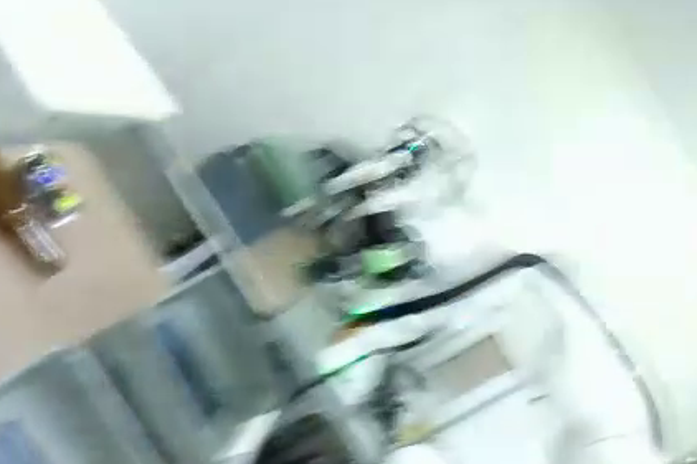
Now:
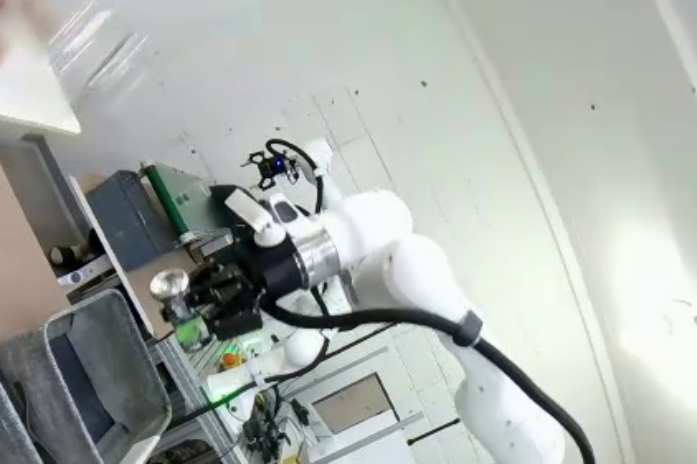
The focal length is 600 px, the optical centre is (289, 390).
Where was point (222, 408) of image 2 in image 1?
[334, 381]
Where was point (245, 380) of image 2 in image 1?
[357, 352]
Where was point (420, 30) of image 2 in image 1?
out of view
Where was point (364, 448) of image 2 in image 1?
[484, 412]
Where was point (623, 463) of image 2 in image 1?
out of view
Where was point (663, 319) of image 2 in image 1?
out of view
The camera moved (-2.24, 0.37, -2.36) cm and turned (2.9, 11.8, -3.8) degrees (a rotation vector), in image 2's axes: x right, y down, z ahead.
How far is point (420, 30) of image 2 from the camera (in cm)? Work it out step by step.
Match in image 1: out of view, so can't triangulate
Depth ≈ 286.9 cm
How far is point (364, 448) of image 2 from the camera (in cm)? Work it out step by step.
Match in image 1: (484, 412)
Lens distortion: too large to triangulate
Depth ≈ 190.5 cm
